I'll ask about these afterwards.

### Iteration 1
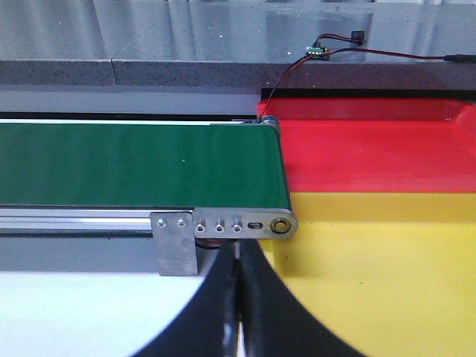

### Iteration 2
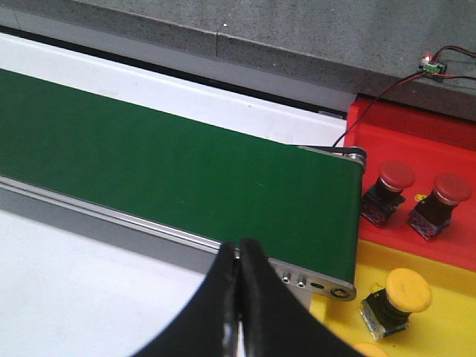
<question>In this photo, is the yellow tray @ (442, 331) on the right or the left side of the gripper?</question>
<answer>right</answer>
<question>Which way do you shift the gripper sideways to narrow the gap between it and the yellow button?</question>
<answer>right</answer>
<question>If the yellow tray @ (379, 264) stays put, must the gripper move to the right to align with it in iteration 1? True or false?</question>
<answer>true</answer>
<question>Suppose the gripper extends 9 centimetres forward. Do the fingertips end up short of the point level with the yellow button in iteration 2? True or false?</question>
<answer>true</answer>
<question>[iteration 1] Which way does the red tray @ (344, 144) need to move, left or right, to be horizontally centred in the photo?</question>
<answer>left</answer>
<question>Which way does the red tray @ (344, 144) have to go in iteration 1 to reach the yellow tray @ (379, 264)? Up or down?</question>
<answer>down</answer>
